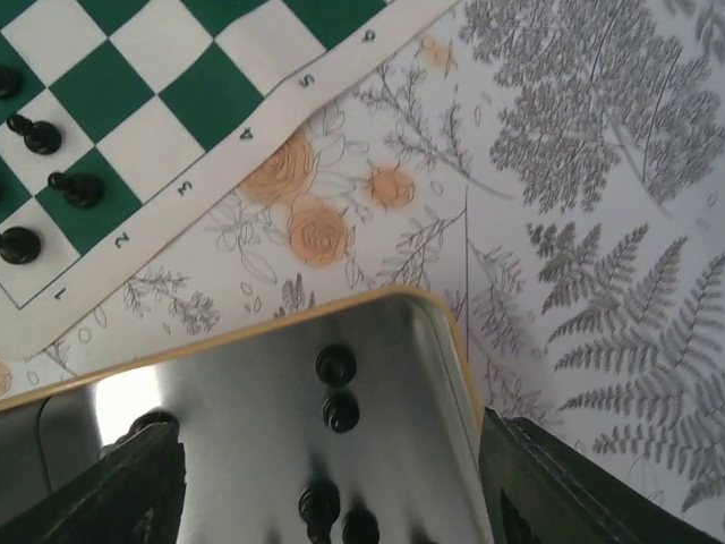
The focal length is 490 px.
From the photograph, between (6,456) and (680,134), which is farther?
(680,134)

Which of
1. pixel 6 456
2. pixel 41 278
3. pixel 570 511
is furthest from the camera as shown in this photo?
pixel 41 278

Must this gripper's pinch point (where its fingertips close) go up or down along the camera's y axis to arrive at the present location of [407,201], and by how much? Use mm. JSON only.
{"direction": "up", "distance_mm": 67}

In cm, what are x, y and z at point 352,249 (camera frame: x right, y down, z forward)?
(-0.5, -1.0, 22.0)

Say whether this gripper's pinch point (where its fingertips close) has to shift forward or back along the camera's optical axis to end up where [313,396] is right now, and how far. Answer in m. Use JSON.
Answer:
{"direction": "forward", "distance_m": 0.116}

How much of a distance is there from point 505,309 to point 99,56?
0.222 metres

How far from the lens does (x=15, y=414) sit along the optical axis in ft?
0.564

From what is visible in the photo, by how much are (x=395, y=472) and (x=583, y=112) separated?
183 millimetres

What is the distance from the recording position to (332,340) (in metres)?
0.213

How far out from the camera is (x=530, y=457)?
3.16 inches

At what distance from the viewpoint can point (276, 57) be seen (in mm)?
223

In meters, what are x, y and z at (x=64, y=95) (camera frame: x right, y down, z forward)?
(-0.141, -0.083, 0.219)

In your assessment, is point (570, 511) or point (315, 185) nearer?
point (570, 511)

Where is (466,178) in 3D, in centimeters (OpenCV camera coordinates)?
(4.7, -4.2, 22.4)

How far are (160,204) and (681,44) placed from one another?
0.251 m

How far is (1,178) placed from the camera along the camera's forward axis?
0.215 metres

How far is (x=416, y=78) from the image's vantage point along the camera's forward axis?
22.7cm

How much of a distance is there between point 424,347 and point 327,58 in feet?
0.455

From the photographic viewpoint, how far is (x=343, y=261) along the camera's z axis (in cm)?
22.0

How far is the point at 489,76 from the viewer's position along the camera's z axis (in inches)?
8.98

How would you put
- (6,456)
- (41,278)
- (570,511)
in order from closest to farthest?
(570,511), (6,456), (41,278)

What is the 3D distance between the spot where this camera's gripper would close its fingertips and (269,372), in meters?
0.122

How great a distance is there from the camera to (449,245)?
0.222 m

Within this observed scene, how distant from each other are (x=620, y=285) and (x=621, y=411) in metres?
0.056

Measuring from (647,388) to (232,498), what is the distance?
0.188 m

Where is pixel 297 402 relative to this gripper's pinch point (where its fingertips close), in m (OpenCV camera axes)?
(-0.025, 0.022, 0.116)

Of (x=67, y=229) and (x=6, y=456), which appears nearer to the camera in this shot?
(x=6, y=456)
